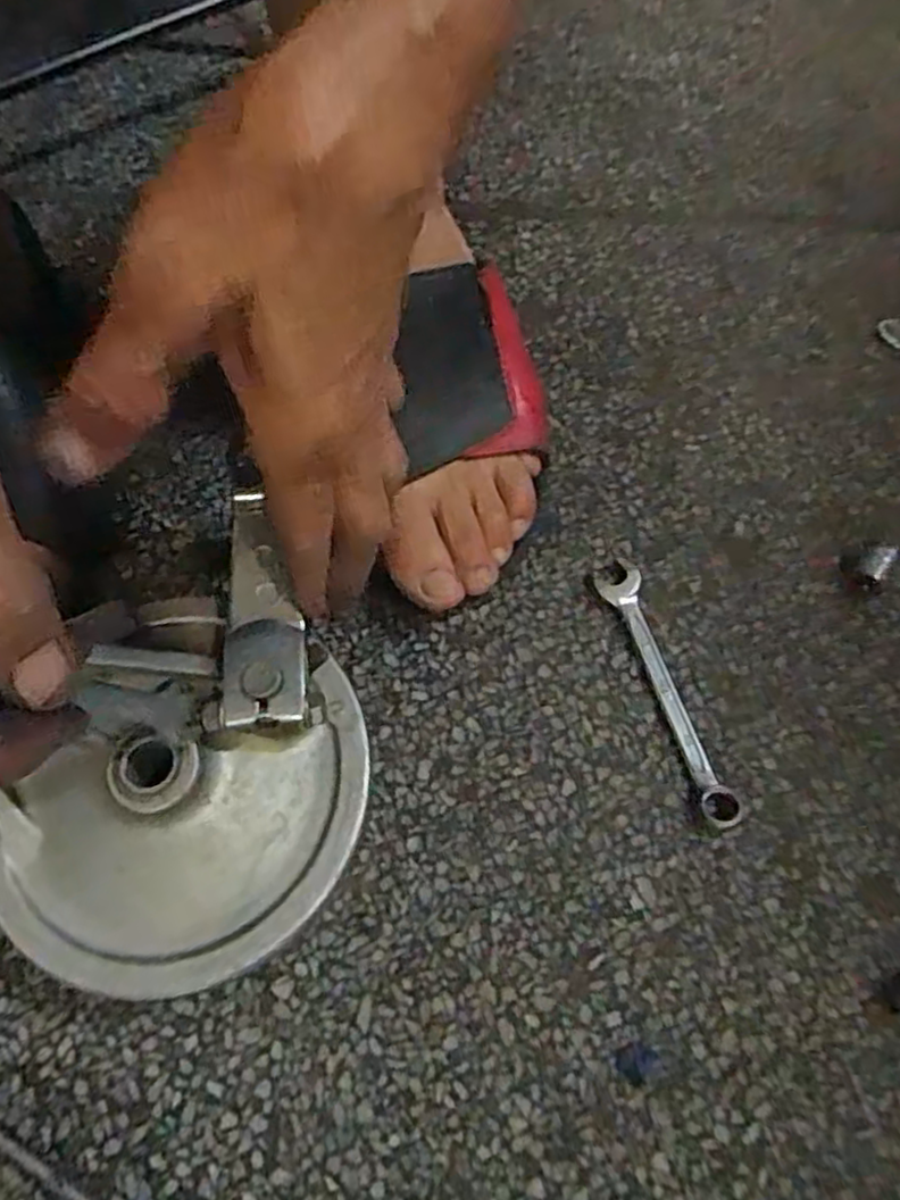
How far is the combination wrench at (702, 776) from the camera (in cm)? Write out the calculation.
Edges: (609, 566), (734, 827)
True size across the view ~ 11.9 cm
Size in pixels = sqrt((734 - 609)**2 + (827 - 566)**2) = 289 px
Focal length ~ 780 px
Depth = focal length * true size / size in pixels = 780 * 11.9 / 289 = 32.1 cm
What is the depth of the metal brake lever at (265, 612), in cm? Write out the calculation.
Edges: (259, 494), (257, 728)
True size across the view ~ 7.7 cm
Size in pixels = sqrt((259 - 257)**2 + (728 - 494)**2) = 234 px
Depth = focal length * true size / size in pixels = 780 * 7.7 / 234 = 25.7 cm
